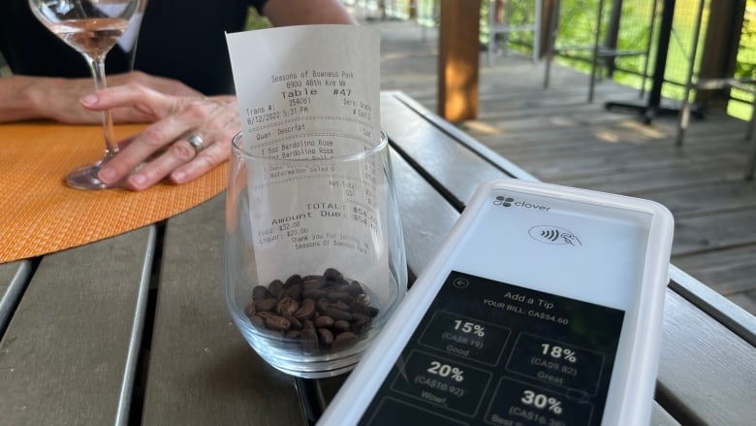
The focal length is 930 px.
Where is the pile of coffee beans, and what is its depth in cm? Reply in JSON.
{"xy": [313, 311], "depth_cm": 44.6}
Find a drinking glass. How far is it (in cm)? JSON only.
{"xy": [313, 249], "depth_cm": 47.3}
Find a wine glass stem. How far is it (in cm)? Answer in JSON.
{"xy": [106, 114], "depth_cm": 71.7}
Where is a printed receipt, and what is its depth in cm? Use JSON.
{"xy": [312, 126], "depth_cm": 45.7}
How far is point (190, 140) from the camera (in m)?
0.753
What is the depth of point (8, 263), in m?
0.592
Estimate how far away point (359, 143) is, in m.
0.459
